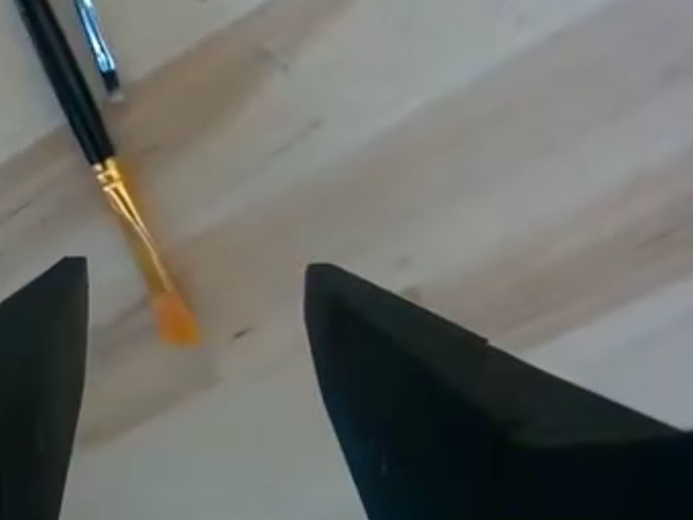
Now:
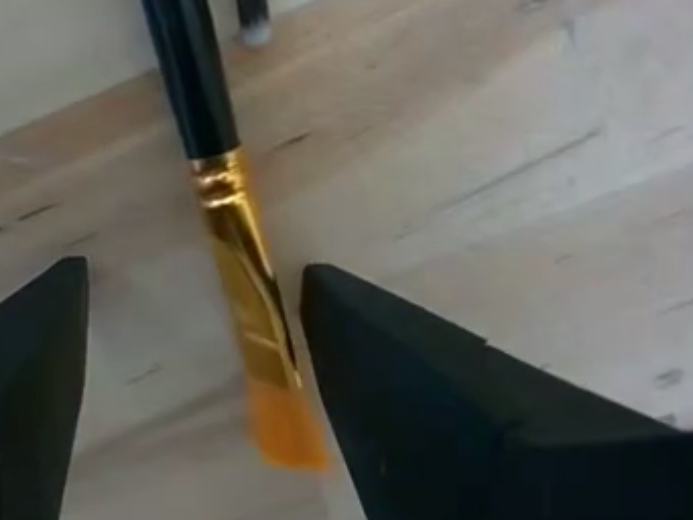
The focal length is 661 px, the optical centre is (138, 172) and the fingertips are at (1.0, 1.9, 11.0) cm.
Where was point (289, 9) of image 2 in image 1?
[132, 80]
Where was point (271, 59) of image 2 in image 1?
[127, 108]
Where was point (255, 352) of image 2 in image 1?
[149, 276]
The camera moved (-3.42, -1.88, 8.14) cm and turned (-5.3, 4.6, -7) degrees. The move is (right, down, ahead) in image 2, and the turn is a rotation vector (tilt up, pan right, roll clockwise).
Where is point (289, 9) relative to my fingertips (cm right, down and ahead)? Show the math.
Same point in image 1: (132, 80)
Lens distortion: small
Corrected for the turn = (132, 80) rotated by (5.3, -4.6, 7) degrees = (94, 13)
Parallax in x = 94 - 289 = -195 px
Pixels from centre = 94 - 138 = -44 px
Depth = (focal length * move right - pixels from centre * move ahead) / parallax = (661 * (-3.42) - (-44) * 8.14) / (-195) = (-2260.62 - (-358.16)) / (-195) = -1902.46 / (-195) = 9.8 cm
Right of the camera = (x - centre x) * depth / focal length = (289 - 138) * 9.8 / 661 = 2.2 cm
Down from the camera = (y - centre y) * depth / focal length = (9 - 172) * 9.8 / 661 = -2.4 cm
From the fingertips = (right, down, depth) - fingertips = (2.2, -2.4, 9.8) - (1.0, 1.9, 11.0) = (1.2, -4.3, -1.2) cm
Is that point where the fingertips would close? no
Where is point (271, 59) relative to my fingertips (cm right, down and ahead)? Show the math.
Same point in image 1: (127, 108)
Lens distortion: small
Corrected for the turn = (127, 108) rotated by (5.3, -4.6, 7) degrees = (85, 41)
Parallax in x = 85 - 271 = -186 px
Pixels from centre = 85 - 138 = -53 px
Depth = (focal length * move right - pixels from centre * move ahead) / parallax = (661 * (-3.42) - (-53) * 8.14) / (-186) = (-2260.62 - (-431.42)) / (-186) = -1829.2 / (-186) = 9.8 cm
Right of the camera = (x - centre x) * depth / focal length = (271 - 138) * 9.8 / 661 = 2.0 cm
Down from the camera = (y - centre y) * depth / focal length = (59 - 172) * 9.8 / 661 = -1.7 cm
From the fingertips = (right, down, depth) - fingertips = (2.0, -1.7, 9.8) - (1.0, 1.9, 11.0) = (1.0, -3.6, -1.2) cm
Is that point where the fingertips would close? no
